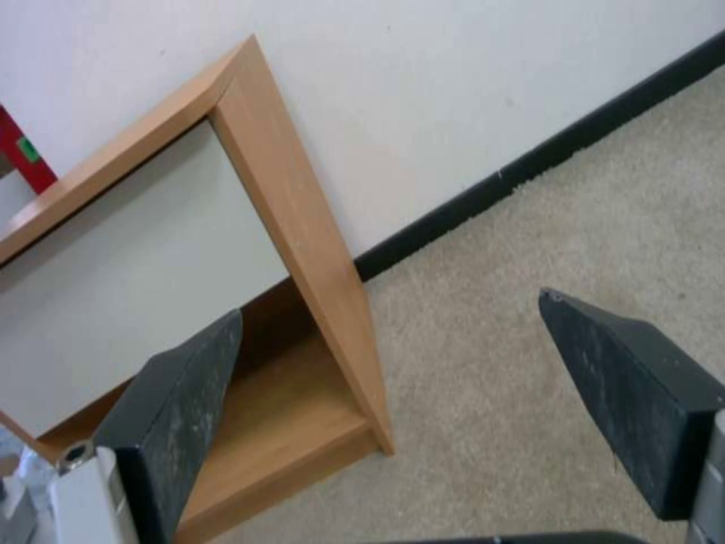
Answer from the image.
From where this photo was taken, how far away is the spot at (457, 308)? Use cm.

The depth is 66.2 cm.

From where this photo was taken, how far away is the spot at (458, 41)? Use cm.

The depth is 64.9 cm.

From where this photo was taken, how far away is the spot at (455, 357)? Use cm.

The depth is 60.4 cm.

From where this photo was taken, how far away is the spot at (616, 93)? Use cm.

The depth is 72.2 cm.

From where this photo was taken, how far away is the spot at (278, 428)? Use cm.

The depth is 59.6 cm.

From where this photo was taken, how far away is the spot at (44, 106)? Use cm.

The depth is 60.5 cm.

